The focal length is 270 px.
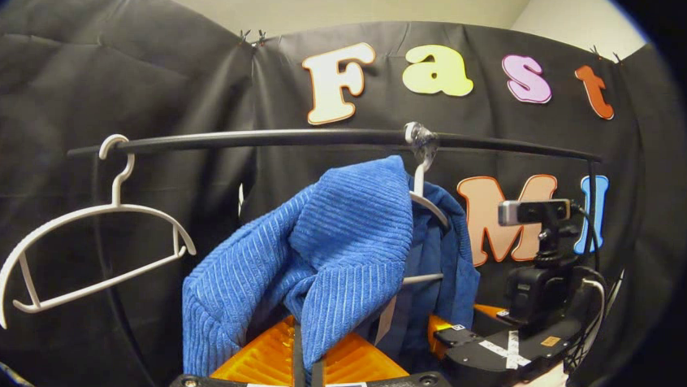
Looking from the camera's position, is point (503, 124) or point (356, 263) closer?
point (356, 263)

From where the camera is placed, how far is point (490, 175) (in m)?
0.62

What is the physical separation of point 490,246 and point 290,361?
704mm

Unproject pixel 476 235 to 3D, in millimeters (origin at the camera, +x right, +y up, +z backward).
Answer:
(366, -126, -636)

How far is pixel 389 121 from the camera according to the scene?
0.73 m

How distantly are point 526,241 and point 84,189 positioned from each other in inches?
42.86

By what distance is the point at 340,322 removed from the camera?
4.03 inches

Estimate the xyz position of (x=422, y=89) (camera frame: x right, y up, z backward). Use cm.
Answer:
(24.7, 35.2, -70.0)

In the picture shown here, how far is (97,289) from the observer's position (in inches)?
6.12

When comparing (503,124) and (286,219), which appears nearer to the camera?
(286,219)

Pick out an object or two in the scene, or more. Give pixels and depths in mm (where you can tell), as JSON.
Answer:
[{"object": "empty white hanger", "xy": [97, 248]}, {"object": "black rail", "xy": [275, 141], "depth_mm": 237}, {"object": "blue corduroy jacket", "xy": [341, 248], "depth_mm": 131}]

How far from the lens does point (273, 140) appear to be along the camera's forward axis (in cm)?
23.6

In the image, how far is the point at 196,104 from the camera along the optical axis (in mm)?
637

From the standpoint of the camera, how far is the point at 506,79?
0.64 m

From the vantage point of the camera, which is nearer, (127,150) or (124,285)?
(127,150)

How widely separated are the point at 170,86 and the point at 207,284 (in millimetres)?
698

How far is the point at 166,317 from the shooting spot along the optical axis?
476 millimetres

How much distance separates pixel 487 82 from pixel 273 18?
37.67 inches
